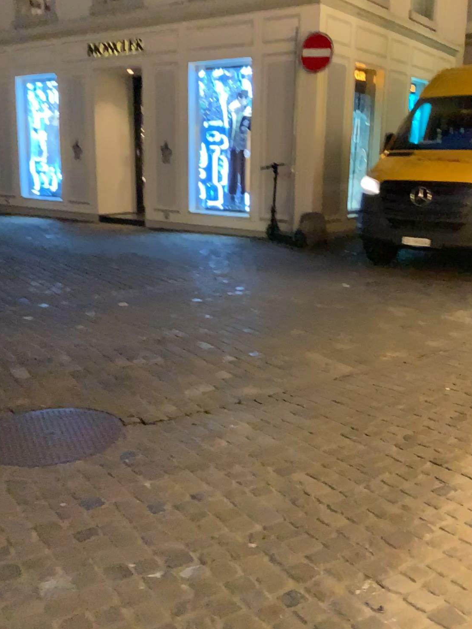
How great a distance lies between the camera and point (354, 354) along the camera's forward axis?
15.4 ft

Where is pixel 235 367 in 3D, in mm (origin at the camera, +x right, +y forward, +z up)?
(1, 4406, -344)

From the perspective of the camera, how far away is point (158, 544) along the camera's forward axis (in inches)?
94.9

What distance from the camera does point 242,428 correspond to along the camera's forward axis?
11.3 feet

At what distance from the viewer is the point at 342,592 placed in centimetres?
212

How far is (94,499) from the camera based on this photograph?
9.03 feet

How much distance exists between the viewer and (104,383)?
4.12 meters

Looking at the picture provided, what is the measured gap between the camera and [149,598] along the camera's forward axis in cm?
211

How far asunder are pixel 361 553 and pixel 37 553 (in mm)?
1108

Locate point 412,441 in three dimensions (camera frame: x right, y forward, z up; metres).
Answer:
(0.84, 3.24, -0.61)

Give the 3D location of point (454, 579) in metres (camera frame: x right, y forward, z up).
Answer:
(0.69, 2.17, -0.84)

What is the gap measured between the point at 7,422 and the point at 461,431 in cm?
230

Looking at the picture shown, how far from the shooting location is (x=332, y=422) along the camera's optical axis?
350 centimetres

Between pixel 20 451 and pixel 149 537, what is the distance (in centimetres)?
107

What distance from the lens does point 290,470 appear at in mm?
2966
